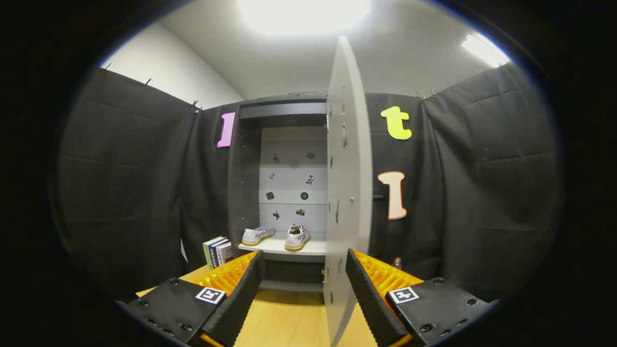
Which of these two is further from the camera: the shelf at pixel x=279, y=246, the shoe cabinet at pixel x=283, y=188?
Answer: The shoe cabinet
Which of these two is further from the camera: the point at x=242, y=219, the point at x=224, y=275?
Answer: The point at x=242, y=219
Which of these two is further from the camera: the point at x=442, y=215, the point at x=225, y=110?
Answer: The point at x=225, y=110
